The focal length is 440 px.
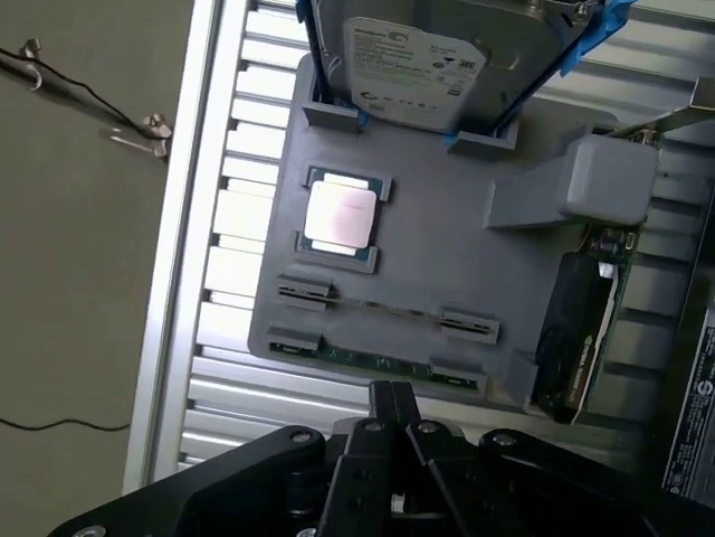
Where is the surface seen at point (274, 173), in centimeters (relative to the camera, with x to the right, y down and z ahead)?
(-5.7, -6.9, 30.3)

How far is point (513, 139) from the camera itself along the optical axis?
255 mm

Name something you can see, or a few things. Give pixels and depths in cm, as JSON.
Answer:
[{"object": "ram", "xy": [380, 359], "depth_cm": 29.6}, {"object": "hard drive", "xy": [413, 57], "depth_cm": 19.3}, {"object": "gray holder", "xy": [447, 257], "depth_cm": 29.8}]

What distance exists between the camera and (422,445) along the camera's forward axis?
101 mm

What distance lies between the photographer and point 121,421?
3.851 ft

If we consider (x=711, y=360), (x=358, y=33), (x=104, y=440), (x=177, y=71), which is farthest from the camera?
(x=104, y=440)

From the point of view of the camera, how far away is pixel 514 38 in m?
0.16

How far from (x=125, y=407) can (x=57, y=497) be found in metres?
0.33

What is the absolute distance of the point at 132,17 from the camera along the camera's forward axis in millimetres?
1108

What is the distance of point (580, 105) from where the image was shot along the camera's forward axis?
29.1 centimetres

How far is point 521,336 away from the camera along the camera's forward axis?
30.0 centimetres

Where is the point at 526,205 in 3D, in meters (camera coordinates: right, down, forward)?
(0.088, -0.035, 0.227)

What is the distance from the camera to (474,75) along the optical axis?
0.646 feet

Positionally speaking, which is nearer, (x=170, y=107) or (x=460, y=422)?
(x=460, y=422)

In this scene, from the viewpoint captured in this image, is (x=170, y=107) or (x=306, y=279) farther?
(x=170, y=107)

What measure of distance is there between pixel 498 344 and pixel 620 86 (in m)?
0.20

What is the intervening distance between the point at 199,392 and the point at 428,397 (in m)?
0.16

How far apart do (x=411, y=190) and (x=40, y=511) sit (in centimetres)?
147.7
